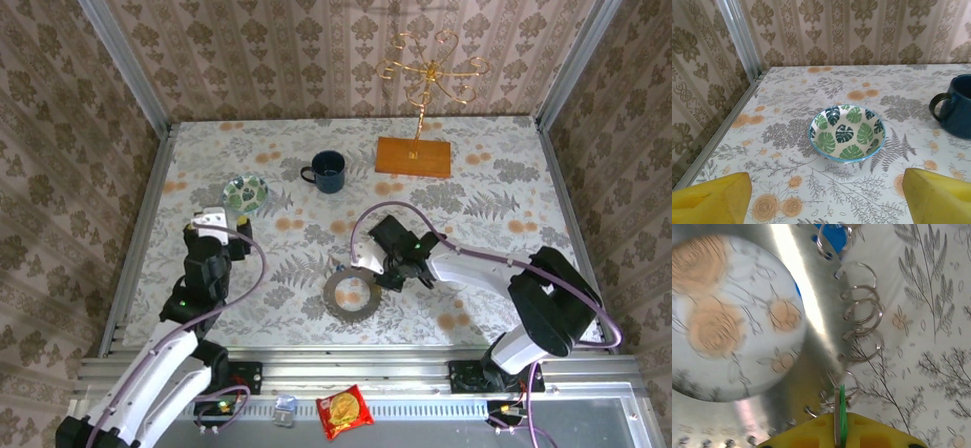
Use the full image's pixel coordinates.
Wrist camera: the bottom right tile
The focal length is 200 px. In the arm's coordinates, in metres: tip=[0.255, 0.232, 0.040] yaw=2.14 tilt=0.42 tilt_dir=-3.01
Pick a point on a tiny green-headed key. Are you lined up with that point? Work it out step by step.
Tiny green-headed key: pixel (840, 403)
Going straight down, the gripper lands at: (830, 402)
Gap right in the image ~ -0.002 m
Gap up in the image ~ 0.015 m
Image right, in the arm's axes = (cos(yaw), sin(yaw)) = (cos(2.14), sin(2.14)) = (-0.539, 0.842)
Image up, in the arm's axes = (-sin(yaw), cos(yaw)) = (-0.842, -0.539)
Move = gap right * image right + gap up * image up = -0.002 * (-0.539, 0.842) + 0.015 * (-0.842, -0.539) = (-0.012, -0.010) m
Target = tip + move = (0.255, 0.232) + (-0.012, -0.010) = (0.243, 0.222) m
Length of the move = sqrt((-0.012)**2 + (-0.010)**2) = 0.016 m
Lined up (within 0.02 m)? 0.016 < 0.02, so yes
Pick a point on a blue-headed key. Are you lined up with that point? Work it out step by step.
Blue-headed key: pixel (831, 234)
Going straight down, the gripper lands at: (830, 402)
Gap right in the image ~ 0.002 m
Gap up in the image ~ 0.098 m
Image right, in the arm's axes = (cos(yaw), sin(yaw)) = (cos(2.14), sin(2.14)) = (-0.539, 0.842)
Image up, in the arm's axes = (-sin(yaw), cos(yaw)) = (-0.842, -0.539)
Move = gap right * image right + gap up * image up = 0.002 * (-0.539, 0.842) + 0.098 * (-0.842, -0.539) = (-0.084, -0.051) m
Target = tip + move = (0.255, 0.232) + (-0.084, -0.051) = (0.171, 0.181) m
Length of the move = sqrt((-0.084)**2 + (-0.051)**2) = 0.098 m
Lined up (within 0.02 m)? 0.098 >= 0.02, so no
